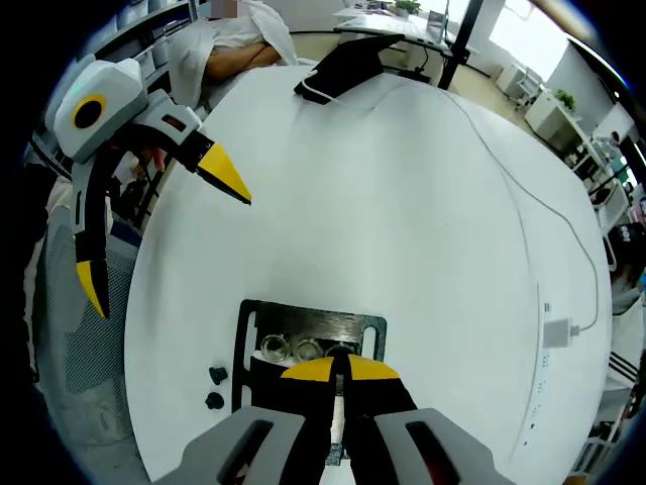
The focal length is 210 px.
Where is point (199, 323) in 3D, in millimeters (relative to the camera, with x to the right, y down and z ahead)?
(-138, 69, 179)

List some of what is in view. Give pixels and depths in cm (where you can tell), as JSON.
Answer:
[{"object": "vials", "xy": [273, 348], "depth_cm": 13.6}, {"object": "white charger", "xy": [557, 331]}]

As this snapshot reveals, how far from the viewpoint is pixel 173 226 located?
0.211m

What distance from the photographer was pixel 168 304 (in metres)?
0.182

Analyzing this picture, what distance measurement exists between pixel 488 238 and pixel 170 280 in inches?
15.39

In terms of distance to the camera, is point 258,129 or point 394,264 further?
point 258,129

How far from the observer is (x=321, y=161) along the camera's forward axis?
24.5 centimetres

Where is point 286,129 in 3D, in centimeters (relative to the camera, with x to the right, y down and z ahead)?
(-6.9, -18.1, 26.3)

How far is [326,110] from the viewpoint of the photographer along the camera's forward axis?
282 mm

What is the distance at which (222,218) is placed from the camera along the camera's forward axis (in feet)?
0.709

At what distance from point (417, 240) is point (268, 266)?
0.511 ft

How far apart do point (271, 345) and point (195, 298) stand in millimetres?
114

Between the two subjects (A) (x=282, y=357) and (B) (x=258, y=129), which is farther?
(B) (x=258, y=129)

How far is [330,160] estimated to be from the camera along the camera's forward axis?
24.7 centimetres

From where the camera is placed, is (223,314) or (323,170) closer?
(223,314)

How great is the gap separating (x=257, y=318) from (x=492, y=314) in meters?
0.247

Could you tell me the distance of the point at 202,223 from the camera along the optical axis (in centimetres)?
21.3

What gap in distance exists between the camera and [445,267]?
0.690ft
